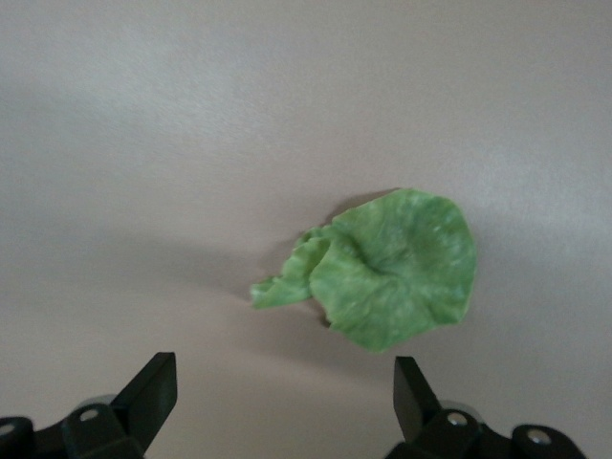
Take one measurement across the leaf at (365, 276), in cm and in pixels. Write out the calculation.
Real size ≈ 9.8 cm
Edge pixels: (339, 214), (393, 343)
Size in the image = √((393 - 339)² + (343 - 214)²) = 140 px
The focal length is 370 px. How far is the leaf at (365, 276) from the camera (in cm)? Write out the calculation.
Distance from the camera = focal length × real size / size in the image = 370 × 9.8 / 140 = 25.9 cm
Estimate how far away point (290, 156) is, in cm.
23.6
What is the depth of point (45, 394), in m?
0.27
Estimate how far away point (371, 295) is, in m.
0.24
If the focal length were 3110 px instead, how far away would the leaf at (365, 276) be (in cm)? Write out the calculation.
Distance from the camera = focal length × real size / size in the image = 3110 × 9.8 / 140 = 217.7 cm
